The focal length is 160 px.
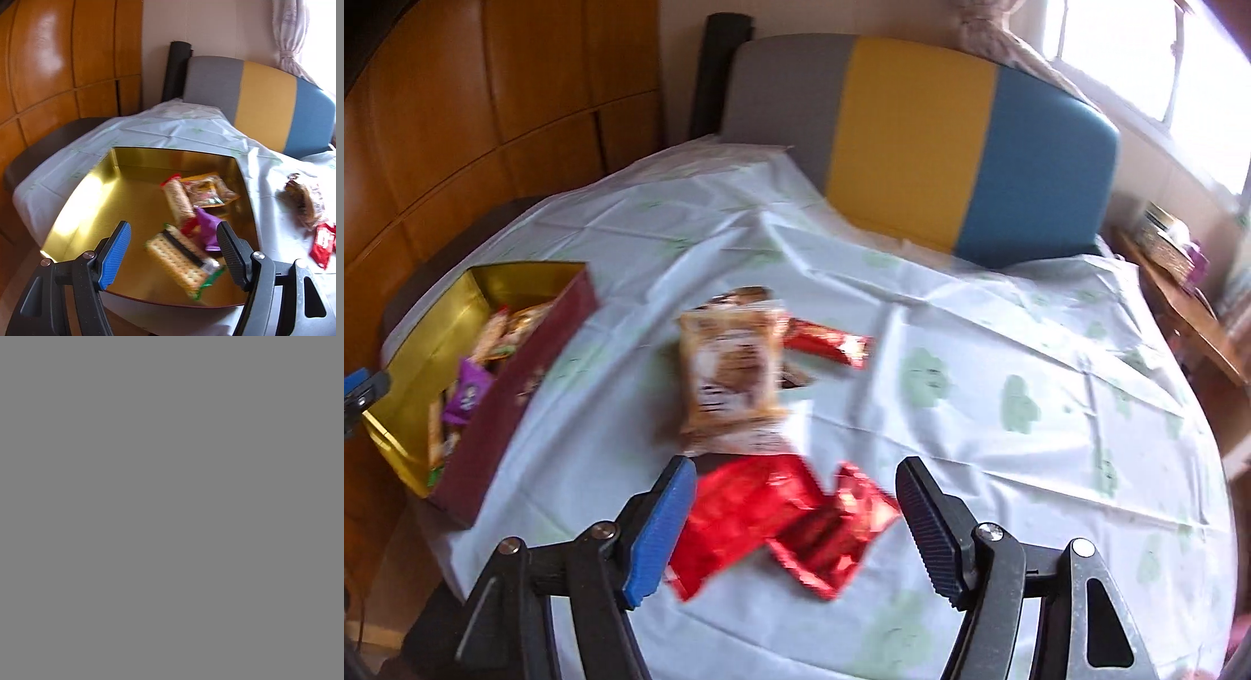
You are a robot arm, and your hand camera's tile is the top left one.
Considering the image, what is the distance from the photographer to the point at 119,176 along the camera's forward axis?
336 millimetres

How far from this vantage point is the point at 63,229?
189 millimetres

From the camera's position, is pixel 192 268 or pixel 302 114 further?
pixel 302 114

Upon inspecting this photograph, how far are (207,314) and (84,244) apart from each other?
0.20 metres

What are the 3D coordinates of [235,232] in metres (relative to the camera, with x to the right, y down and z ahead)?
(0.107, 0.101, 0.219)

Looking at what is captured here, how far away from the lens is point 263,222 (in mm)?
233

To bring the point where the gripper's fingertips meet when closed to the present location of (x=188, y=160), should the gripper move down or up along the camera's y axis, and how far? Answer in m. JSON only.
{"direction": "up", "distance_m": 0.059}

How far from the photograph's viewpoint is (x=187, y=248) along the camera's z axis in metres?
0.18

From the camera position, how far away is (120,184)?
1.031 ft

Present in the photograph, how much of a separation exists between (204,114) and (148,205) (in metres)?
0.59

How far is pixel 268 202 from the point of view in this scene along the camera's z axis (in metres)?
0.27

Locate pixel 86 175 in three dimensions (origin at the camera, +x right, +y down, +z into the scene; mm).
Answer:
(-145, 12, 258)

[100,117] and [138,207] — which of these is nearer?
[138,207]

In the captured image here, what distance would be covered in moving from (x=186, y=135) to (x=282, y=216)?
1.170 feet

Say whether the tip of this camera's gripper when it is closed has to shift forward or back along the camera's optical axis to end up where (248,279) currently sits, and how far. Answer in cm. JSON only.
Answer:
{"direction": "back", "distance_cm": 7.3}

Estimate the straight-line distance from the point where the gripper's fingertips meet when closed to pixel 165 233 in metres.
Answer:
0.08

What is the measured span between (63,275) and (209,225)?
17.2 centimetres

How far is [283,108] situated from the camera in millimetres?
754

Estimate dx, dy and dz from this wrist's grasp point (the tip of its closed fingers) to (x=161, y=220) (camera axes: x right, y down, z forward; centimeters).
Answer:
(-1.4, 3.9, 11.9)

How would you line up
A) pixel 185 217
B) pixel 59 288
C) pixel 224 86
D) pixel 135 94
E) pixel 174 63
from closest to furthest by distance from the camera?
1. pixel 59 288
2. pixel 185 217
3. pixel 224 86
4. pixel 174 63
5. pixel 135 94

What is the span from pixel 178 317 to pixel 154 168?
0.29 m

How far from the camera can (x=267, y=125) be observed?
2.774 feet

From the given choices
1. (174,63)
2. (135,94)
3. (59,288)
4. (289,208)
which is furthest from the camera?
(135,94)

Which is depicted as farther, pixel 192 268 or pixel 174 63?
pixel 174 63

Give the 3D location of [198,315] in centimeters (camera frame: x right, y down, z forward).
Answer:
(3.5, 17.4, 12.5)

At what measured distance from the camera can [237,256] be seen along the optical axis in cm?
6.9

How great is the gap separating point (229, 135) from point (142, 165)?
332mm
